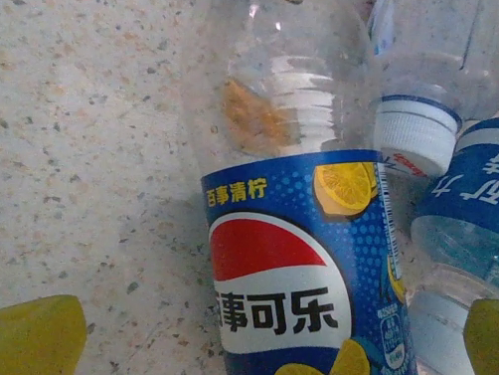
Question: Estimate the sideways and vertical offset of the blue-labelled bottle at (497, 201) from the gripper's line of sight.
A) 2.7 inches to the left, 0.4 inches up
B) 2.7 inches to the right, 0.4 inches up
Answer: B

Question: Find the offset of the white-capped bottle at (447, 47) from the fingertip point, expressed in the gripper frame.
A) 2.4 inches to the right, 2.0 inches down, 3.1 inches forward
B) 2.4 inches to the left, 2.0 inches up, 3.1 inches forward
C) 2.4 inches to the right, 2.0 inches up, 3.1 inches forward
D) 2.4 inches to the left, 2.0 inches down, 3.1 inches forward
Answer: C

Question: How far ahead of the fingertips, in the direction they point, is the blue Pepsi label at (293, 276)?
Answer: 0.3 inches.

